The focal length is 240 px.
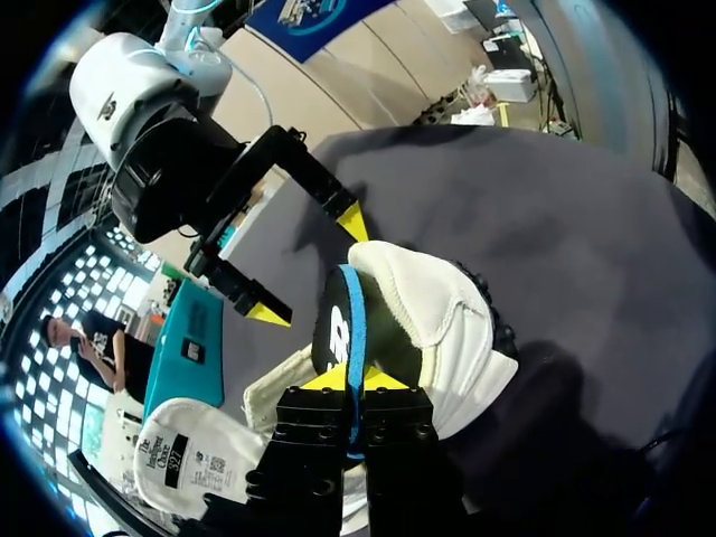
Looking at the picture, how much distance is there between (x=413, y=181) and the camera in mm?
300

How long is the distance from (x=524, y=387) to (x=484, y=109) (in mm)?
1889

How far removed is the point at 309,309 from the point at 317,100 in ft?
6.47

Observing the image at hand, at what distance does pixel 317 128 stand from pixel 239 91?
2.514 ft

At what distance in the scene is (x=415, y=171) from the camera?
30.7 centimetres

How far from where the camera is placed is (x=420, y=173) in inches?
11.79

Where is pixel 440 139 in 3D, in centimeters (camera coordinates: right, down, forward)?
(13.1, -21.0, 30.8)

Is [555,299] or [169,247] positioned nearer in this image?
[555,299]

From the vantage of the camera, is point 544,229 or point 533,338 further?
point 544,229

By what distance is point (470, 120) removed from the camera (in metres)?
1.27

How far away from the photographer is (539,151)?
0.581 ft

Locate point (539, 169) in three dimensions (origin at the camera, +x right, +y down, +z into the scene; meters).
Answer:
(0.190, -0.108, 0.171)

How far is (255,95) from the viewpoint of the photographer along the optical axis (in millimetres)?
1361

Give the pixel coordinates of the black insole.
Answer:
(341, 324)

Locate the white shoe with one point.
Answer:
(448, 319)

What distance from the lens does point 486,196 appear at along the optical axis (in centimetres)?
20.8

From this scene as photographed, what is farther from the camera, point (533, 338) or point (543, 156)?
point (543, 156)

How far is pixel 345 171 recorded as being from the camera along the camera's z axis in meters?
0.47

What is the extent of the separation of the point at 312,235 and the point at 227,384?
0.33 m
